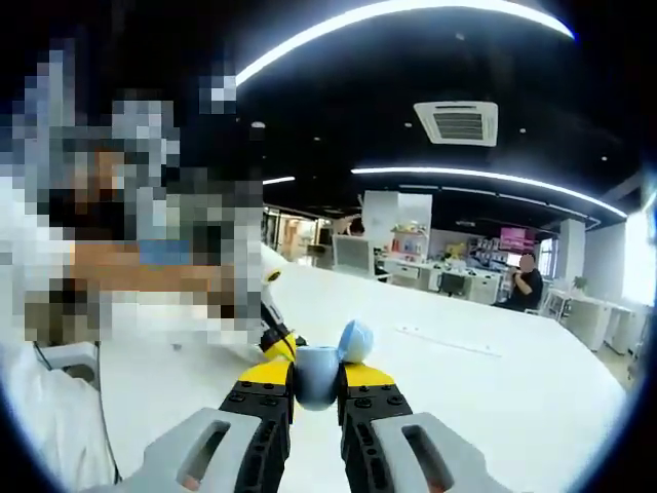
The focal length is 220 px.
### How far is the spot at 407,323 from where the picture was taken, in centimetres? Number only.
55.2

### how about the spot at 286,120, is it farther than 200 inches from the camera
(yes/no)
No.

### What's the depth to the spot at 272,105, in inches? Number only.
92.4

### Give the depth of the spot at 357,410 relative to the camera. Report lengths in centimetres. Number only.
6.2

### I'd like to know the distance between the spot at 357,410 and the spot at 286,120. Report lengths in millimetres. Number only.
3455

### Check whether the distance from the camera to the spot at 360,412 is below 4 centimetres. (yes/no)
No.

